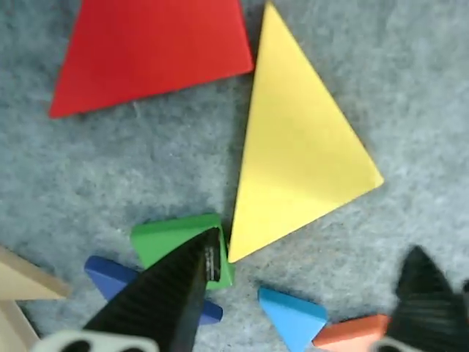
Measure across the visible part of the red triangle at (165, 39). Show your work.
Real size ~ 5.4 cm
Edge pixels: (65, 60), (244, 24)
Size in pixels = sqrt((244 - 65)**2 + (60 - 24)**2) = 183 px
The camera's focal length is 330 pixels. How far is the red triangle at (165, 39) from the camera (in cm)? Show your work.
Distance = focal length * real size / size in pixels = 330 * 5.4 / 183 = 9.7 cm
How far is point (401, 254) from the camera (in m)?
0.143
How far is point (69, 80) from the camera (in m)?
0.102
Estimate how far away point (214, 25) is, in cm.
9.3
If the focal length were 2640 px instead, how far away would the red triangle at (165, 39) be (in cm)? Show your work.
Distance = focal length * real size / size in pixels = 2640 * 5.4 / 183 = 77.9 cm
